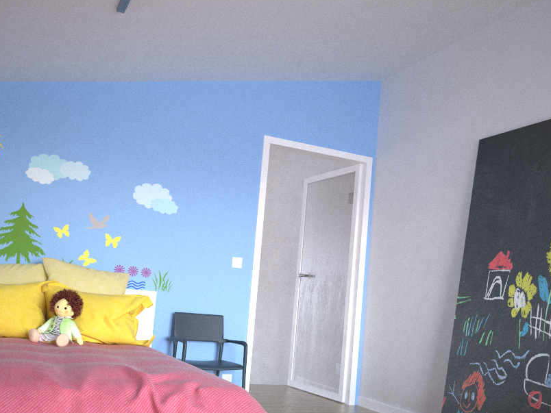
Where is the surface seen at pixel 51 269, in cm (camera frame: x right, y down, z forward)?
(-144, 40, 386)

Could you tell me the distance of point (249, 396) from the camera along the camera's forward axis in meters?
2.46

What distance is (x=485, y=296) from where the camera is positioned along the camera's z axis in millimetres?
3734

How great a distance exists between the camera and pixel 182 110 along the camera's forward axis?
15.3 feet

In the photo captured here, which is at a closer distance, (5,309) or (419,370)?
(5,309)

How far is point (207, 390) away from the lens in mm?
2375

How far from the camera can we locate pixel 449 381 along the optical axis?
382 cm

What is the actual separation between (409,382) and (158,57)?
2925 mm

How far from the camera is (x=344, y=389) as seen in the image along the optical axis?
505cm

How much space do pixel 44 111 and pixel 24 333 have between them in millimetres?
1639

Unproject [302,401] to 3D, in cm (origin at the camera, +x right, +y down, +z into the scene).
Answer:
(23, 163, 498)

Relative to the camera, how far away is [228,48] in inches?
161

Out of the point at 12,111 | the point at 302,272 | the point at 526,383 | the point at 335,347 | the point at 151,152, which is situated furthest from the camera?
the point at 302,272

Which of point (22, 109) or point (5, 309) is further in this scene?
point (22, 109)

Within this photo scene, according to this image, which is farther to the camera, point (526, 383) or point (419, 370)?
point (419, 370)

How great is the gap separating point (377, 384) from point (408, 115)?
2.20 m

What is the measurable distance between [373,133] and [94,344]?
3068mm

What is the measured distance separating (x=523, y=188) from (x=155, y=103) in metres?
2.62

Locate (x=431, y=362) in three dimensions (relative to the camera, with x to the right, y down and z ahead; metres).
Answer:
(1.12, 1.12, 4.28)

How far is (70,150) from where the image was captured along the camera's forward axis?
14.0ft

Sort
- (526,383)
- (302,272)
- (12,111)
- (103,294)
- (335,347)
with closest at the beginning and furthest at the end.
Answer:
(526,383) < (103,294) < (12,111) < (335,347) < (302,272)

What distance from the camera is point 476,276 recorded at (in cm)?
385

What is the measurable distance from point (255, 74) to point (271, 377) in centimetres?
342
